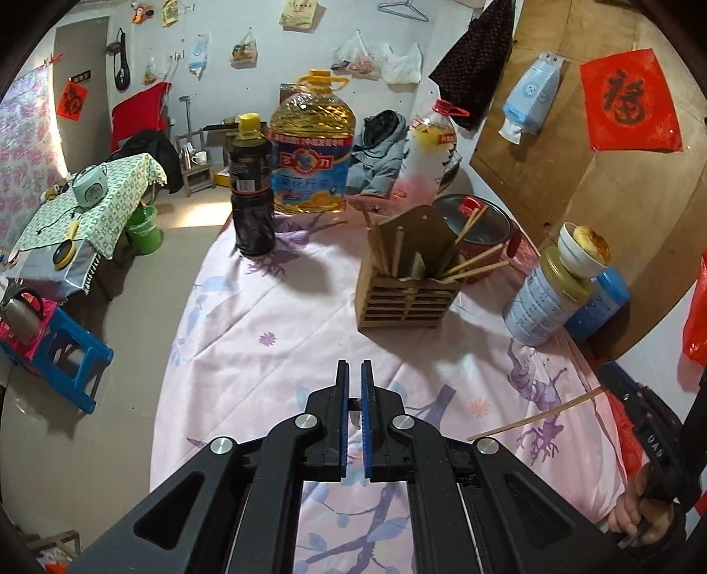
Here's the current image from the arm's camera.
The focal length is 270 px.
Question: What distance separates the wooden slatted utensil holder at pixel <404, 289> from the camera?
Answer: 379 mm.

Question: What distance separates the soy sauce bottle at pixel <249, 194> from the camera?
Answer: 399 mm.

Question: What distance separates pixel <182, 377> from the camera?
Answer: 322 mm.

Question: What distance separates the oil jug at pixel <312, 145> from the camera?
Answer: 421 mm.

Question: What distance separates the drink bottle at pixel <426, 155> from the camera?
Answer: 470 mm.

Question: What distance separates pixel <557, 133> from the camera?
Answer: 569 mm.

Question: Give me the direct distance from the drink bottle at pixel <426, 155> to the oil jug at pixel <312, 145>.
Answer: 222 mm.

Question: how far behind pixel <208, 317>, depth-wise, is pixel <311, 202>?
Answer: 123 mm.

